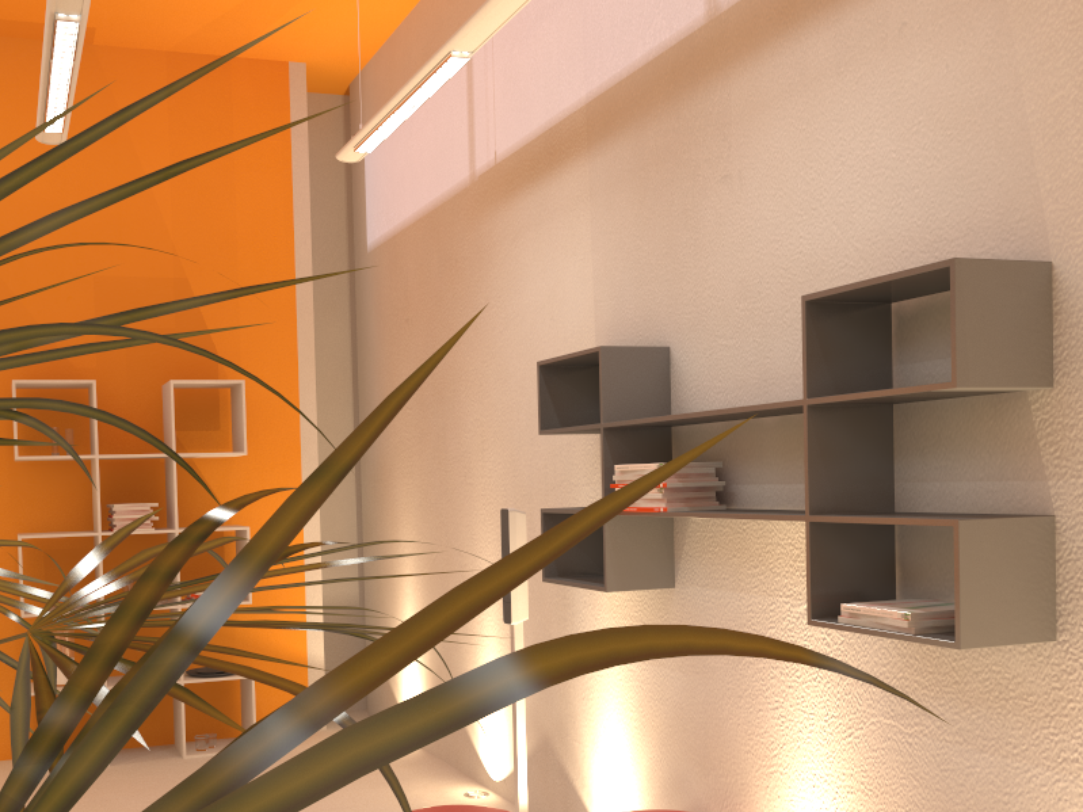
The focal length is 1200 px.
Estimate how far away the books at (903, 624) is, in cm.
271.1
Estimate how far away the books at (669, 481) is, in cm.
367.1
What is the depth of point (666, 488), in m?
3.665
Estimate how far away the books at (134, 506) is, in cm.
639.5
